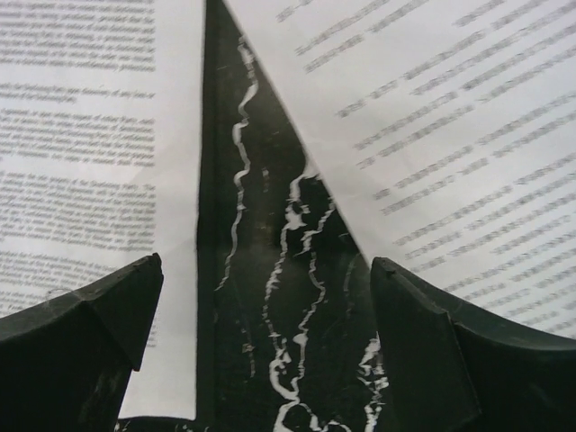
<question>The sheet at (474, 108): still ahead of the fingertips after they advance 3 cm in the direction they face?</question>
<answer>yes</answer>
